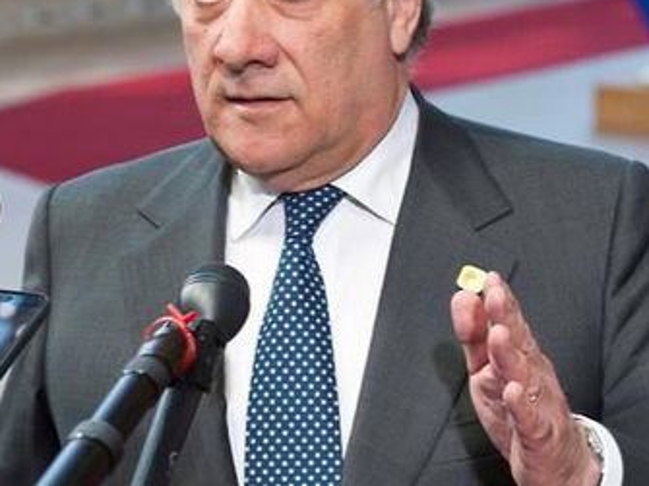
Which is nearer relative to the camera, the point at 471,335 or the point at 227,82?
the point at 471,335

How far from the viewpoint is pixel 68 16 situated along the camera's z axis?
1469 cm

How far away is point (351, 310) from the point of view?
2.23 meters

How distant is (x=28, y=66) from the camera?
12.7 metres

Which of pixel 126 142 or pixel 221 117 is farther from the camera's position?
pixel 126 142

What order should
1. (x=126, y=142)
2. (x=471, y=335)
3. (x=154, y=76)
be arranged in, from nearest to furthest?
(x=471, y=335), (x=126, y=142), (x=154, y=76)

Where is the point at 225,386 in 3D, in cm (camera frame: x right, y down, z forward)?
(-10, 14, 221)

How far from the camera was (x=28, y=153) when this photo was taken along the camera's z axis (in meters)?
9.73

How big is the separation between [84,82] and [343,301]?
32.4ft

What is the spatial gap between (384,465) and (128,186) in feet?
1.66

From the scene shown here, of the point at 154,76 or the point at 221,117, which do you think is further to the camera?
the point at 154,76

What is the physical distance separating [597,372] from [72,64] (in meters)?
10.8

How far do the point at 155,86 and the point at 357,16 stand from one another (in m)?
9.58

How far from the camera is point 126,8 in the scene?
594 inches

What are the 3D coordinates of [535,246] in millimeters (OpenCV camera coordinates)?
(208, 4, 2246)

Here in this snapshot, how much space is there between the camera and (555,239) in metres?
2.24

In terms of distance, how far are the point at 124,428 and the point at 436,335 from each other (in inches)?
44.2

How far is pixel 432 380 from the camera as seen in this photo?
214 centimetres

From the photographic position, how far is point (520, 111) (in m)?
10.7

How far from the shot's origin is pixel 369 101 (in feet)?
7.38

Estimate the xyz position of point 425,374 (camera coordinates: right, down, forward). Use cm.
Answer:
(9, 12, 213)

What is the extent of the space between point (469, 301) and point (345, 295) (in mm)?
543

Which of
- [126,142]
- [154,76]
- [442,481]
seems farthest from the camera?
[154,76]
